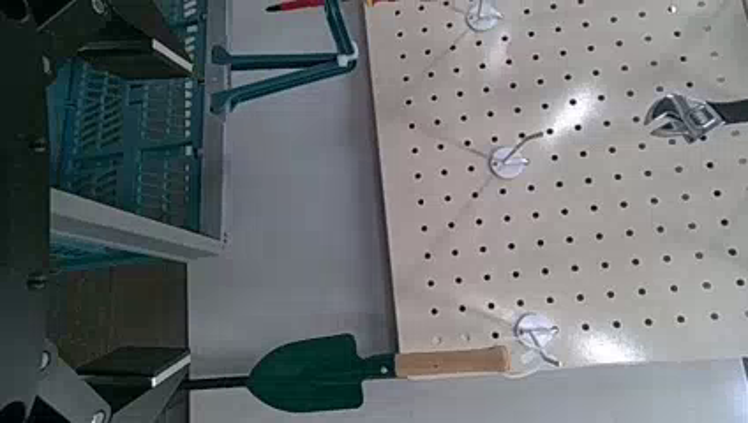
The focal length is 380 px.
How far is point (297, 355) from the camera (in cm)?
31.7
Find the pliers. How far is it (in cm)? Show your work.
Pixel: (683, 117)
Edges: (694, 142), (697, 100)
Size in pixels = √((697 − 694)² + (142 − 100)²) = 42 px
Real size ≈ 3.4 cm
Distance from the camera = focal length × real size / size in pixels = 380 × 3.4 / 42 = 30.8 cm
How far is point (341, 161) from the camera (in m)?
0.468
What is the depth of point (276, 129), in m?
0.488
